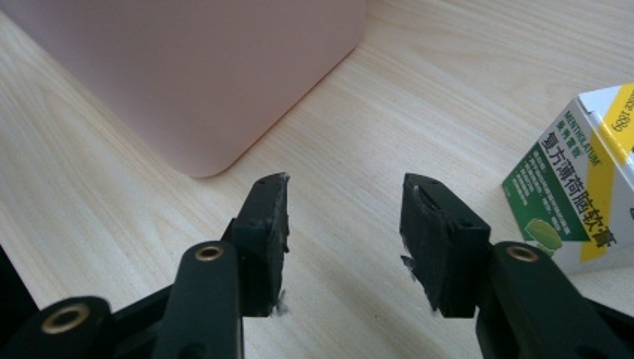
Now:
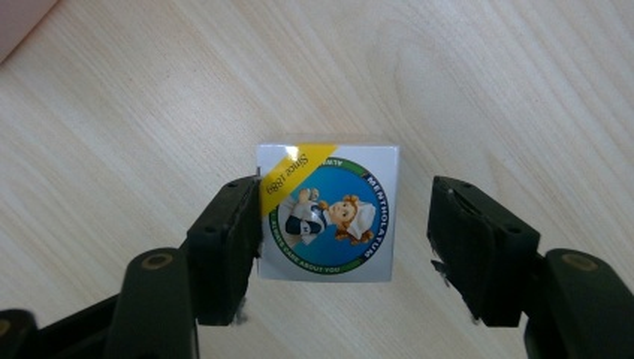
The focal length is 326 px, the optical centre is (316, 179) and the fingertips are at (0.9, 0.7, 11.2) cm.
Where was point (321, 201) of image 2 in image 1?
out of view
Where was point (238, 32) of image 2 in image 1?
[428, 113]
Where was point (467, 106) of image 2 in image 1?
out of view
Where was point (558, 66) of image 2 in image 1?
out of view
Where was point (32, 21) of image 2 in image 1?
[257, 135]
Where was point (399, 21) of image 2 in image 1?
[561, 83]
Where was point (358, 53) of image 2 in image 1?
[538, 109]
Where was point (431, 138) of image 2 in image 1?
out of view
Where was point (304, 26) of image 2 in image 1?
[482, 100]
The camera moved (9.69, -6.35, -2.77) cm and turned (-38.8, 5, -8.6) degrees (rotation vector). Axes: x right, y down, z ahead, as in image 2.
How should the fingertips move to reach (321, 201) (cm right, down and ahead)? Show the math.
Same point in image 1: out of view, so can't triangulate
Depth ≈ 8.4 cm
Right of the camera = (x - centre x) × depth / focal length = (321 - 316) × 8.4 / 326 = 0.1 cm
Down from the camera = (y - centre y) × depth / focal length = (201 - 179) × 8.4 / 326 = 0.6 cm
From the fingertips = (right, down, depth) - fingertips = (0.1, 0.6, 8.4) - (0.9, 0.7, 11.2) = (-0.8, -0.1, -2.8) cm
Would closing now pinch that exact spot? maybe
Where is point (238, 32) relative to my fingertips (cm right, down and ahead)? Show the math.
Same point in image 1: (428, 113)
Lens distortion: small
Without the rotation = (428, 113) rotated by (38.8, -5, 8.6) degrees = (476, -171)
Shift in x = 476 - 238 = 238 px
Pixels from centre = 476 - 316 = 160 px
Depth = (focal length × move right - pixels from centre × move ahead) / shift = (326 × 9.69 - 160 × (-2.77)) / 238 = (3158.94 - (-443.2)) / 238 = 3602.14 / 238 = 15.1 cm
Right of the camera = (x - centre x) × depth / focal length = (238 - 316) × 15.1 / 326 = -3.6 cm
Down from the camera = (y - centre y) × depth / focal length = (32 - 179) × 15.1 / 326 = -6.8 cm
From the fingertips = (right, down, depth) - fingertips = (-3.6, -6.8, 15.1) - (0.9, 0.7, 11.2) = (-4.5, -7.5, 3.9) cm
Would closing now pinch that exact spot? no
